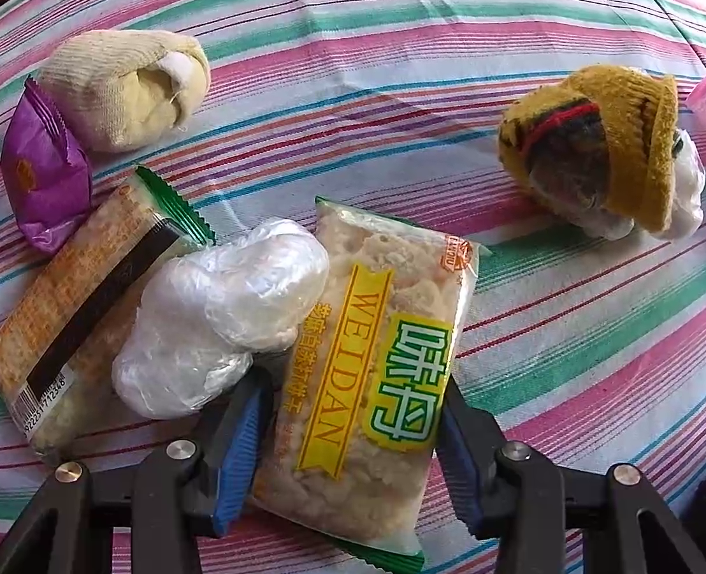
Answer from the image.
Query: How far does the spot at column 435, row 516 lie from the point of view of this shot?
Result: about 5 inches
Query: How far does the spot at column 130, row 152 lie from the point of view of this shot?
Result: about 6 inches
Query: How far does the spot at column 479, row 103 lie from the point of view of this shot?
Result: about 7 inches
